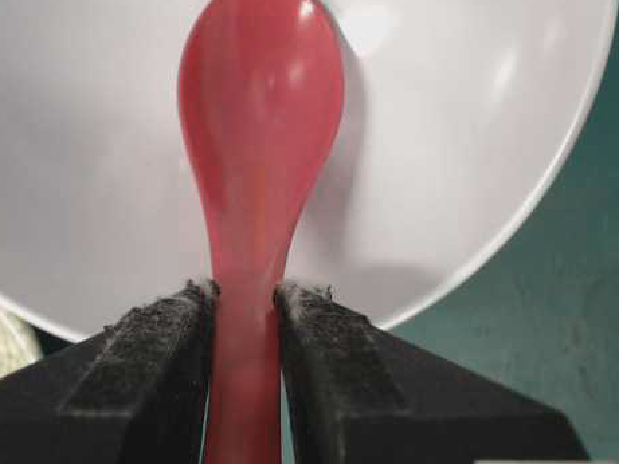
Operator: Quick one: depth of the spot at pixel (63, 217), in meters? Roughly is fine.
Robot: 0.20 m.
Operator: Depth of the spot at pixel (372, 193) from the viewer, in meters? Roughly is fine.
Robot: 0.21 m.
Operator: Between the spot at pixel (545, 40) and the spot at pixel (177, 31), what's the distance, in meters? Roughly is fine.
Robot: 0.09 m.
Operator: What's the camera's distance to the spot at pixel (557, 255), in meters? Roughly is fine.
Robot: 0.26 m.
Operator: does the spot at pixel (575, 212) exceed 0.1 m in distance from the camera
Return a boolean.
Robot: True
